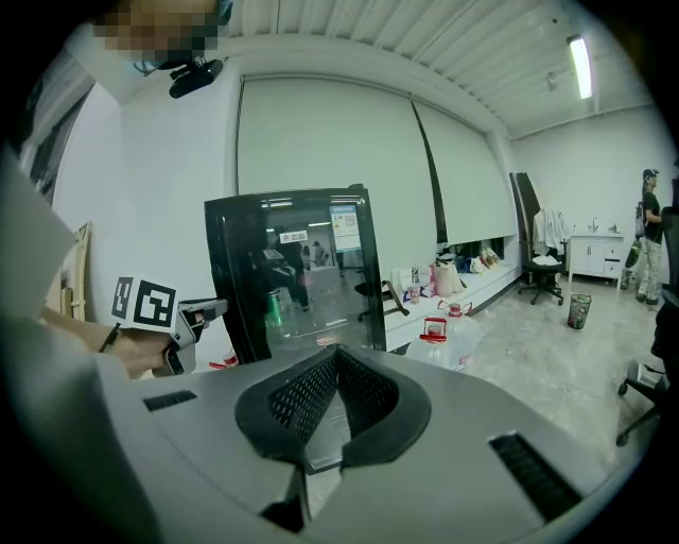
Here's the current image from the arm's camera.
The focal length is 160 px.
Can you tell how far pixel (334, 224) is from the camera?
(A) 17.6 centimeters
(B) 37.4 centimeters
(C) 8.3 centimeters
B
i need the depth for pixel (475, 181)
(A) 156.1 centimeters
(B) 72.5 centimeters
(C) 723.8 centimeters
(D) 336.1 centimeters
A
How much distance separates the camera from pixel (223, 166)?
(A) 48.5 centimeters
(B) 32.5 centimeters
(C) 72.5 centimeters
C
Less than 140 centimeters from the camera: is that where pixel (226, 168) is?
(A) Yes
(B) No
A
Find the depth of pixel (296, 210).
(A) 16.6 centimeters
(B) 73.0 centimeters
(C) 34.8 centimeters
(D) 7.9 centimeters
C
What depth does the camera see pixel (388, 219) at?
(A) 76.4 centimeters
(B) 334.8 centimeters
(C) 204.6 centimeters
(D) 125.0 centimeters
D
In this picture, how far from the camera is pixel (424, 136)?
(A) 255.1 centimeters
(B) 131.7 centimeters
B
